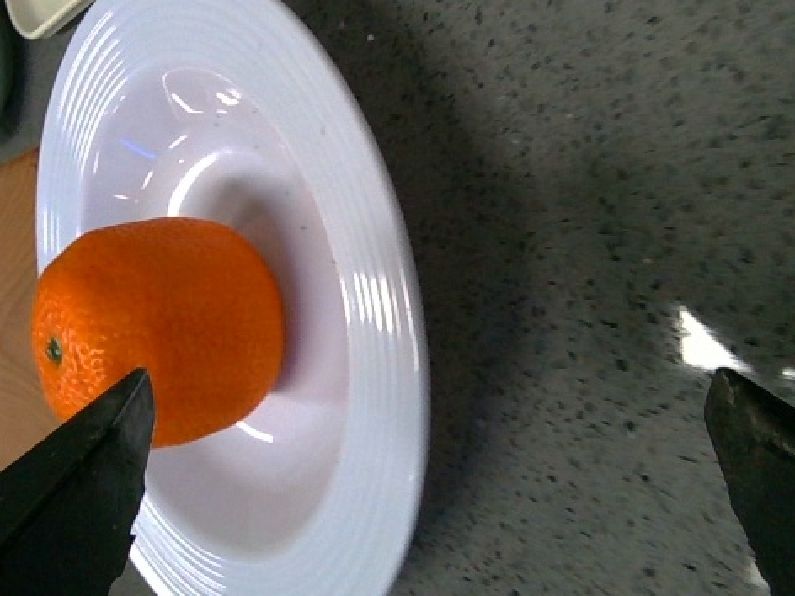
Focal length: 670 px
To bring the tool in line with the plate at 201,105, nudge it left.
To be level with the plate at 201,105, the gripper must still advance 5.3 inches.
